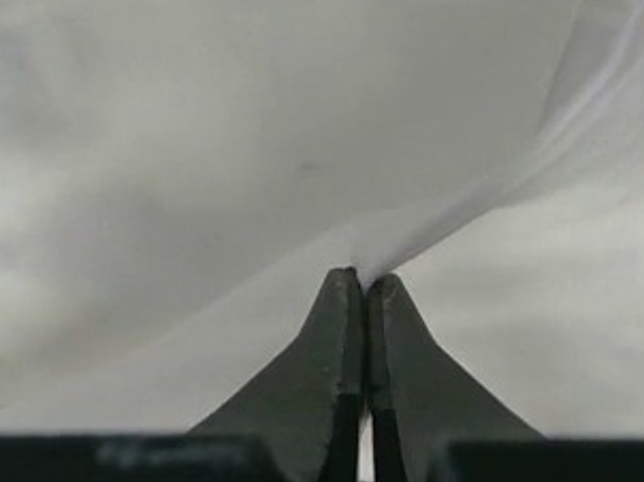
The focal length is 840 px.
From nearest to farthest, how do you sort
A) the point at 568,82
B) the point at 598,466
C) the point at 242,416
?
the point at 598,466 < the point at 242,416 < the point at 568,82

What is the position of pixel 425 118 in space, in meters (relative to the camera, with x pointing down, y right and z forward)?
(-0.033, 0.028, 0.219)

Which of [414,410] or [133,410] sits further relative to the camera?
[133,410]

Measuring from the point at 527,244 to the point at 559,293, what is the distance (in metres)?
0.02

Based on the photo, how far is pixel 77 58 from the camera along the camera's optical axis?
211mm

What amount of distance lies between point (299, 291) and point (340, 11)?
8.0cm

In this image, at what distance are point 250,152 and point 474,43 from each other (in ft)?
0.21

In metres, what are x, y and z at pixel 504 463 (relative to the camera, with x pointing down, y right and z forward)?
(0.009, 0.007, 0.034)

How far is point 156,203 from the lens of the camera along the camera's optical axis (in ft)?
0.75

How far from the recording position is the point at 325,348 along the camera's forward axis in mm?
108

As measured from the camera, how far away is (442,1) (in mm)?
204

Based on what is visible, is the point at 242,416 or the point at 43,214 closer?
the point at 242,416

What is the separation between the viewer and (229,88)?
8.39 inches

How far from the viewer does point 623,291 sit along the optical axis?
22.4 cm

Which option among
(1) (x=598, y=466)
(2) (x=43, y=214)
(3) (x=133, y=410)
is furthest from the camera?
(3) (x=133, y=410)

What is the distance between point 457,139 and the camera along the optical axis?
22.1 cm

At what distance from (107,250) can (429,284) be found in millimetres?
90

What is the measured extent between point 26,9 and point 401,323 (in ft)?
0.46

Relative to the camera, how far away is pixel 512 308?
22.7cm

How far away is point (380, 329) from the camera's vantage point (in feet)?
0.38

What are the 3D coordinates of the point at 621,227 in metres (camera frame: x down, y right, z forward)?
(-0.004, 0.079, 0.214)

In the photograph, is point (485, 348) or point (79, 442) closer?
point (79, 442)

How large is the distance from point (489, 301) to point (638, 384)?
55mm
